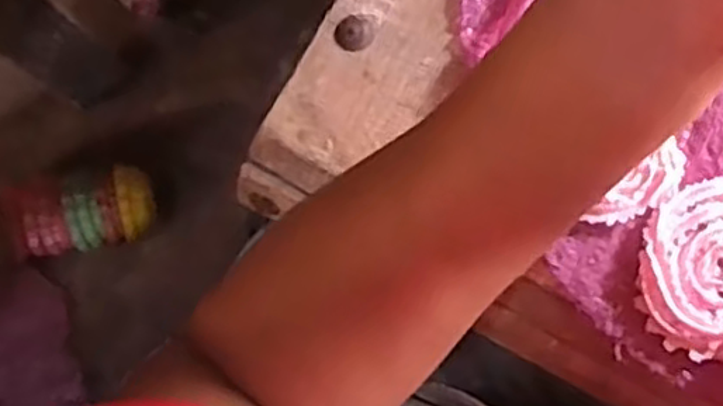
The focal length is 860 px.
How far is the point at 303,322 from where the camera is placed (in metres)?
0.296

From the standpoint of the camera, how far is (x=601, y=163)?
264 millimetres

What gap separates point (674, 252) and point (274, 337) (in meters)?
0.190

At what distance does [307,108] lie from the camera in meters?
0.406

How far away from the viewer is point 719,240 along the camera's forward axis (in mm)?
381

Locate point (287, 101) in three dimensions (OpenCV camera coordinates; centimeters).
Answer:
(-3.4, -4.8, 40.7)

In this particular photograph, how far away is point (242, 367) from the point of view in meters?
0.306

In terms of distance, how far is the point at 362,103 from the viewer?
0.406 meters

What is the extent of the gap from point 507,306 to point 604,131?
17.0 cm

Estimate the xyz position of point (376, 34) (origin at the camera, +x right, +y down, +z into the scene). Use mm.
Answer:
(8, -82, 411)

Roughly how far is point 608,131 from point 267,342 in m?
0.136

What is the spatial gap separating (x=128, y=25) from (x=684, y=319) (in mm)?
553

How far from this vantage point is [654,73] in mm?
244

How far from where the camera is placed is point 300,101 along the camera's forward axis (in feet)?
1.331

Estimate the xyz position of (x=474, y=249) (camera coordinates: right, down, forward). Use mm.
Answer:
(37, 15, 278)

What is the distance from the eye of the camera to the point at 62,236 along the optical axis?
689 mm

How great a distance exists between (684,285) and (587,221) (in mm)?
52
